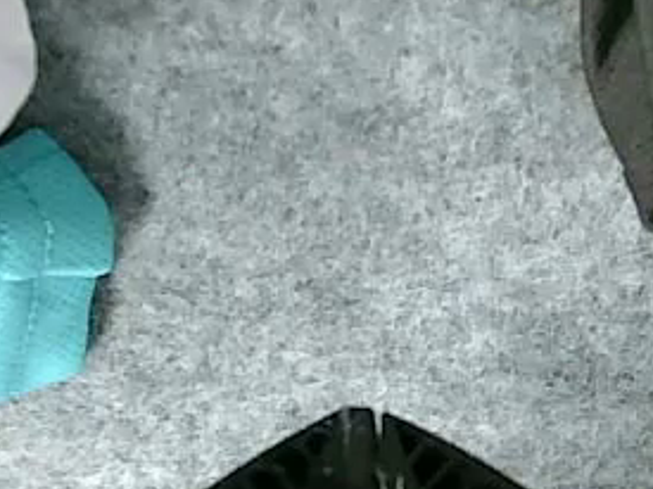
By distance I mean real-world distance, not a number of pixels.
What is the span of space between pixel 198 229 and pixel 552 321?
58mm

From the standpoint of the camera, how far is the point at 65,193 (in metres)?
0.153

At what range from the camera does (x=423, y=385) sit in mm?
181

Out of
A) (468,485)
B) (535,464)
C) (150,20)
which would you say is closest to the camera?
(468,485)

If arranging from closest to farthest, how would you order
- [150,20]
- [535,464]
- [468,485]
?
[468,485], [150,20], [535,464]

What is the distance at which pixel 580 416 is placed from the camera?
0.182 m

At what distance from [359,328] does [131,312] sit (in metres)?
0.037

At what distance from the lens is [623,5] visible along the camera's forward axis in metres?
0.128

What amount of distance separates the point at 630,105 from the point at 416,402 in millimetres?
75

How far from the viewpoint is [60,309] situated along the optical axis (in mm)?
164

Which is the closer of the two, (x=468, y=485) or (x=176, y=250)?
(x=468, y=485)

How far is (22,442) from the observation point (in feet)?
0.634

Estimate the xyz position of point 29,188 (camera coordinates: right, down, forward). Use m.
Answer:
(-0.040, -0.007, 0.150)

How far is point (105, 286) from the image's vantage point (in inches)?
6.86

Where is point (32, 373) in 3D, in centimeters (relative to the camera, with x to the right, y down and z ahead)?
(-4.5, 2.0, 17.1)

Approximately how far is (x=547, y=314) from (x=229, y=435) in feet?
0.195

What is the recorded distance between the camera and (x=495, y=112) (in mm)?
153

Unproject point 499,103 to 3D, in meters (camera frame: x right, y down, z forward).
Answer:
(0.025, -0.020, 0.152)

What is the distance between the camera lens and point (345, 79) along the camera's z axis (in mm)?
152
